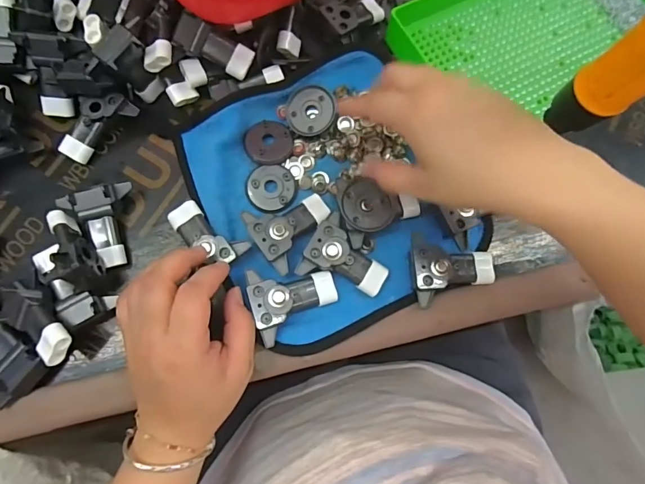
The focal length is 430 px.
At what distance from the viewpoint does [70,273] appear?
28.9 cm

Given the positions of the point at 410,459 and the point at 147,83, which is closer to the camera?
the point at 410,459

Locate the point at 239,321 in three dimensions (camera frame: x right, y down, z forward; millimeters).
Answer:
(-57, 54, 293)

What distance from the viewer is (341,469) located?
30.0 cm

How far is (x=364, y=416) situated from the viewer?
33.9 centimetres

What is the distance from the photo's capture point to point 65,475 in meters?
0.347

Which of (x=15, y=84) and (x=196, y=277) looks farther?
(x=15, y=84)

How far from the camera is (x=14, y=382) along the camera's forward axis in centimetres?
29.2

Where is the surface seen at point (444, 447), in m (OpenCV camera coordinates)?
(0.084, 0.143, 0.312)

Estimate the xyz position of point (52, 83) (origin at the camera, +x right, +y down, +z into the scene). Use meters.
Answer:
(-0.219, -0.129, 0.330)

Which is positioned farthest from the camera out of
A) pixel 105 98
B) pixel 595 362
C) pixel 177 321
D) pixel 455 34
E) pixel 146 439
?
pixel 595 362

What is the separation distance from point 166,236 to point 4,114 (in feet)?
0.524

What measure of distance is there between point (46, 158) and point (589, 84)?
1.304ft

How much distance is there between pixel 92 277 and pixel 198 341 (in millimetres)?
114

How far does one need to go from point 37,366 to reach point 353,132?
0.968 feet

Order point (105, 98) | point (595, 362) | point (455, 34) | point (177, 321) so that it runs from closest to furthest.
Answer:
point (177, 321) < point (105, 98) < point (455, 34) < point (595, 362)

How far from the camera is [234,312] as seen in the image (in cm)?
29.6

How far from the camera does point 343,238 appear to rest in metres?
0.323

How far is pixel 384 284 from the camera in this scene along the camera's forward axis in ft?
1.117

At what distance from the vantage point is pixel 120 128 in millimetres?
359

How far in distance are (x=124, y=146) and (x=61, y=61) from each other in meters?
0.079

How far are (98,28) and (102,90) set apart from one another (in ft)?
0.152

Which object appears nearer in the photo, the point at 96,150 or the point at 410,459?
the point at 410,459
